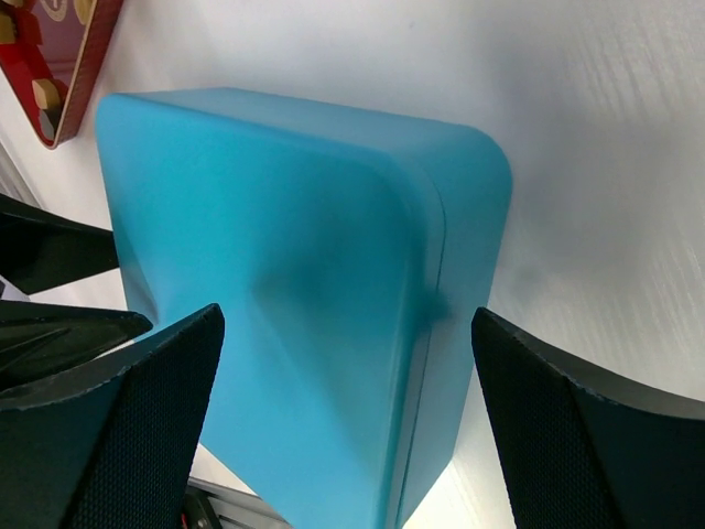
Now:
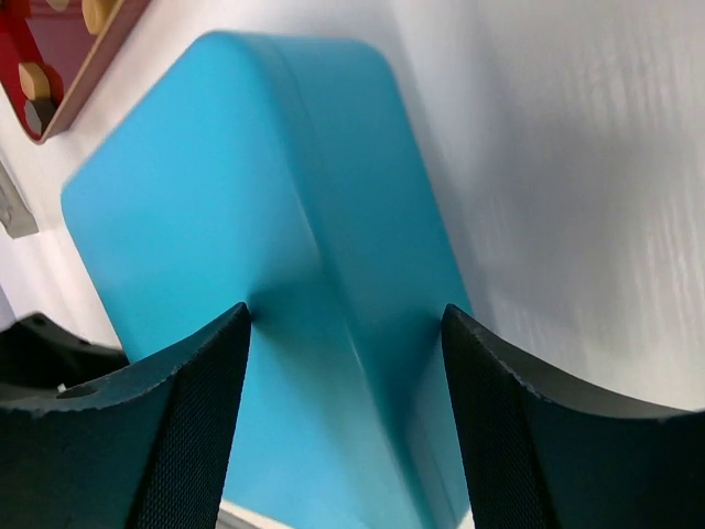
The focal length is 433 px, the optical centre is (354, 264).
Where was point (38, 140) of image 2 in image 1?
[50, 145]
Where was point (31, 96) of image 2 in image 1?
[43, 105]
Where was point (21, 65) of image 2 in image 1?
[34, 81]
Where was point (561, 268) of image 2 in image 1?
[488, 110]
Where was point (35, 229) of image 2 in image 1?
hidden
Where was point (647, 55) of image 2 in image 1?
out of view
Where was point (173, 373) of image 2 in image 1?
on the gripper
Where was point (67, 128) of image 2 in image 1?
[76, 131]
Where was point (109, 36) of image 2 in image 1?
[96, 22]
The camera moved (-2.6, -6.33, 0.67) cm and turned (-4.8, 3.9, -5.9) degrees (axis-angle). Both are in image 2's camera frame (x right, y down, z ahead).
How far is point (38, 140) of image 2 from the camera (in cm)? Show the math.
In image 1: (50, 145)
Lens distortion: small
With the camera's turn undone = (50, 145) rotated by (4.8, -3.9, 5.9) degrees = (10, 62)
Disparity in y = 62 − 140 = -78 px
Pixels from centre = 62 − 264 = -202 px
Depth = (focal length × move down − pixels from centre × move ahead) ÷ disparity = (433 × (-6.33) − (-202) × 0.67) ÷ (-78) = (-2740.89 − (-135.34)) ÷ (-78) = -2605.55 ÷ (-78) = 33.4 cm
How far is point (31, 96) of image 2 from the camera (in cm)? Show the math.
In image 1: (43, 105)
Lens distortion: small
With the camera's turn undone = (43, 105) rotated by (4.8, -3.9, 5.9) degrees = (4, 16)
Disparity in y = 16 − 96 = -80 px
Pixels from centre = 16 − 264 = -248 px
Depth = (focal length × move down − pixels from centre × move ahead) ÷ disparity = (433 × (-6.33) − (-248) × 0.67) ÷ (-80) = (-2740.89 − (-166.16)) ÷ (-80) = -2574.73 ÷ (-80) = 32.2 cm
